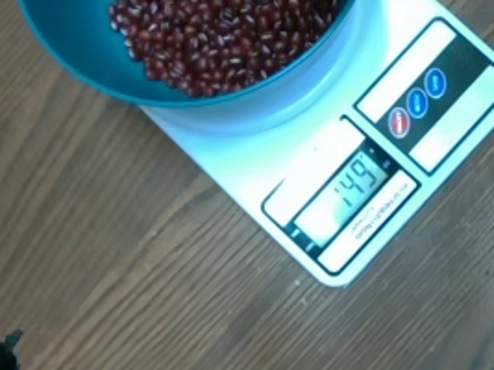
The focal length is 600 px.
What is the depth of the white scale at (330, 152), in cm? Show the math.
True size ≈ 15.3 cm
Edges: (238, 204), (437, 2)
Apparent size = √((437 − 238)² + (204 − 2)²) = 284 px
Distance from the camera = focal length × true size / apparent size = 600 × 15.3 / 284 = 32.3 cm
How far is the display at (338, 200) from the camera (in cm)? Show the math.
True size ≈ 5.2 cm
Edges: (308, 233), (375, 162)
Apparent size = √((375 − 308)² + (233 − 162)²) = 98 px
Distance from the camera = focal length × true size / apparent size = 600 × 5.2 / 98 = 31.8 cm
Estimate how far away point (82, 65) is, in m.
0.274
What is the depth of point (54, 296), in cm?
35.1
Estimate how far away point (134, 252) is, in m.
0.348
